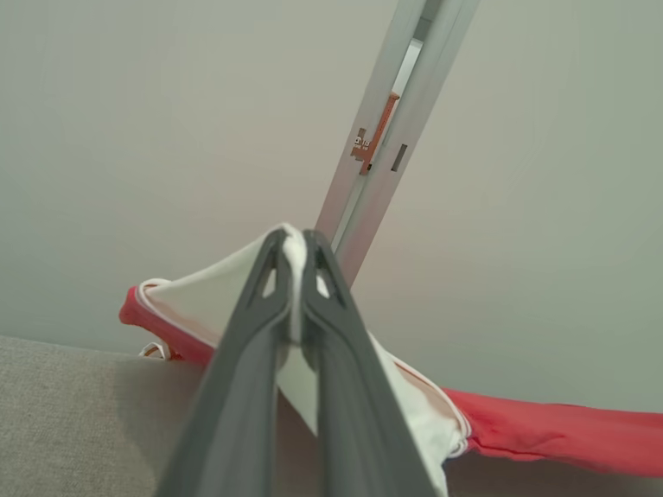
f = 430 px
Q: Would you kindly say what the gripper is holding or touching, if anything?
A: A piece of white cloth
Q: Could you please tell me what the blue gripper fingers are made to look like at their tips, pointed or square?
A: The fingers are grey, not blue, and taper to narrow tips.
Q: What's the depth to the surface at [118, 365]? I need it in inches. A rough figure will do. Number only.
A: 10
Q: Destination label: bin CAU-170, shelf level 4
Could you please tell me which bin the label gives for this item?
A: CAU-170
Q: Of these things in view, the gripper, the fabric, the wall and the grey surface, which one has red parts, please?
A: Fabric
